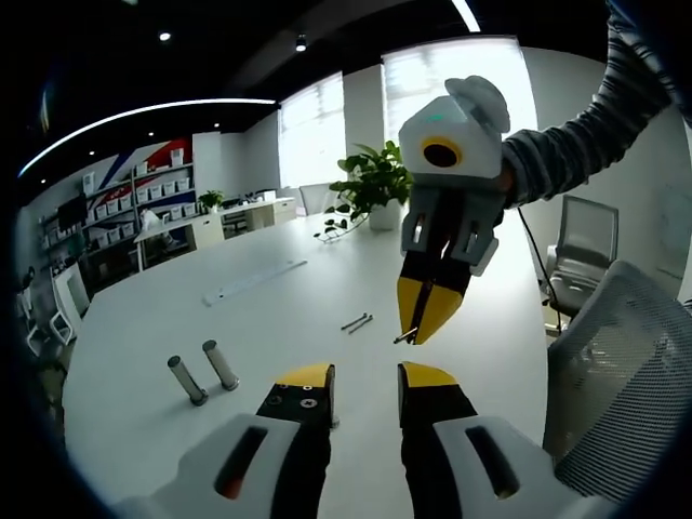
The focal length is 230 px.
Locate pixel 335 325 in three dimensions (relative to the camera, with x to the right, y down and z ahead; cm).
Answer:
(-3.8, 9.5, 34.3)

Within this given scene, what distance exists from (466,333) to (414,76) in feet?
9.74

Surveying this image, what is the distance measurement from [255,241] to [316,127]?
3.27 metres

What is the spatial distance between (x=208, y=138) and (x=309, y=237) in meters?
5.34

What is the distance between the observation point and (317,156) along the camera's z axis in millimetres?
3447

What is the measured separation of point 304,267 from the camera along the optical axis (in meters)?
0.58

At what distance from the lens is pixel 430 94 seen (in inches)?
79.21

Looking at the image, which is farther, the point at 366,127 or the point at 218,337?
the point at 366,127

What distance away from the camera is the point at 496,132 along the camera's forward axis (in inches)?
4.69

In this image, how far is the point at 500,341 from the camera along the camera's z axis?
0.896 ft

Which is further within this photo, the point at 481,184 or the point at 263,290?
the point at 263,290

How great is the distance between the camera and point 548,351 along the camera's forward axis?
9.75 inches

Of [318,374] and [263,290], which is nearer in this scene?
[318,374]

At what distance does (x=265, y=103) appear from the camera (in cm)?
335.5

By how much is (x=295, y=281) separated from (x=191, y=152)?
5.49m

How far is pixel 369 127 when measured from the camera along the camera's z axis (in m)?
2.55

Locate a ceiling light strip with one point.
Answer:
[140, 110]

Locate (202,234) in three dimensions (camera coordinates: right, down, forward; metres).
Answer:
(-1.962, -0.374, 2.338)
